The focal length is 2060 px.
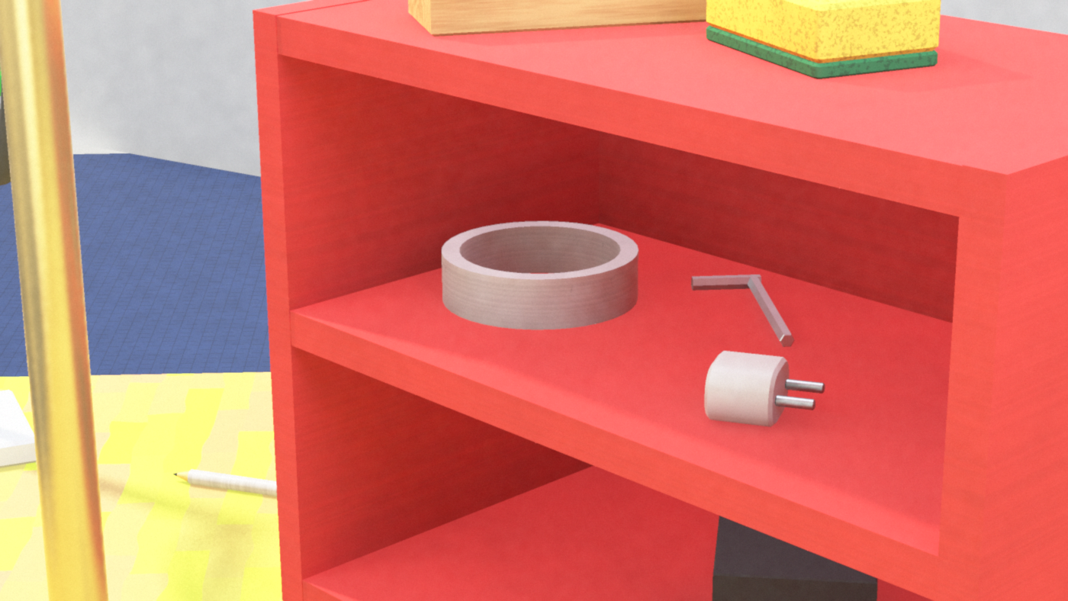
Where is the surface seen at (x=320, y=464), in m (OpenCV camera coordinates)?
(-0.103, 0.079, 0.995)

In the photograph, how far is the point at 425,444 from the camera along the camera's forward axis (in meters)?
1.042

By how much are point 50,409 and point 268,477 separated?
345 mm

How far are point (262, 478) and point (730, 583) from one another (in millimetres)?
350

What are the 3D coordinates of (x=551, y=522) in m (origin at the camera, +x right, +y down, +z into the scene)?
(0.009, 0.115, 1.066)

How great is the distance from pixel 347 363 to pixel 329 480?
90 millimetres

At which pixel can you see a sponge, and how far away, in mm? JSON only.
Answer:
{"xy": [829, 33], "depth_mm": 781}

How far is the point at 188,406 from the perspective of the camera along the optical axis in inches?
50.01

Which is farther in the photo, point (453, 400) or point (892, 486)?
point (453, 400)

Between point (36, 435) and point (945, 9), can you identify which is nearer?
point (36, 435)

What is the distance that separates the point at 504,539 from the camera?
1.047 meters

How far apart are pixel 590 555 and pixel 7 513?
0.329 metres

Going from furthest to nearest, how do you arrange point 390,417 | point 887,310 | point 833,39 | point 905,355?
point 390,417 > point 887,310 > point 905,355 > point 833,39

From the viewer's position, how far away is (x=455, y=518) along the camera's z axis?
1.069 m

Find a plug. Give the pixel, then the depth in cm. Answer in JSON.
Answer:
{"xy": [753, 389], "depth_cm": 81.0}

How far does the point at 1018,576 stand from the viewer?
28.13 inches

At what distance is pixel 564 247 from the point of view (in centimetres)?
100.7

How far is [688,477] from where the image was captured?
31.10 inches

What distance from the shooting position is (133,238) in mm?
4887
